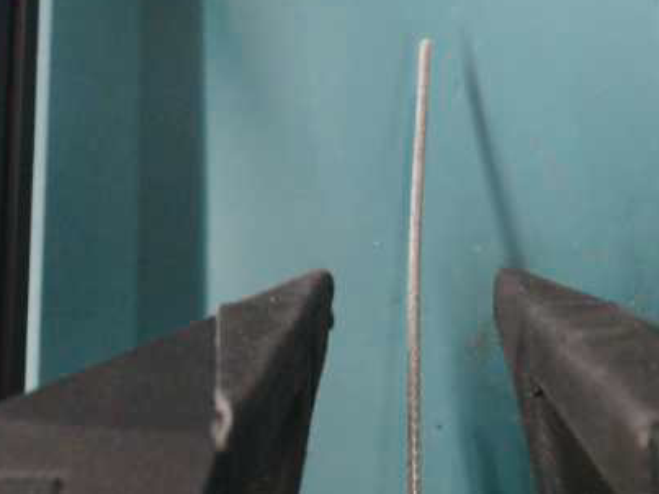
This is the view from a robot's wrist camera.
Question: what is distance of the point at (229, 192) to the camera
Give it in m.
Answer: Roughly 0.213 metres

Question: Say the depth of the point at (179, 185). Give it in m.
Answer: Roughly 0.215 metres

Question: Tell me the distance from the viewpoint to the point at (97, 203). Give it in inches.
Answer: Roughly 8.5 inches

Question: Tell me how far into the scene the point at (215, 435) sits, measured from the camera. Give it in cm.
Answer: Roughly 9.5 centimetres

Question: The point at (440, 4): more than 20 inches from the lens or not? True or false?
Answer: False

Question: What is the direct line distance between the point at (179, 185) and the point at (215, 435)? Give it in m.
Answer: Roughly 0.125 metres

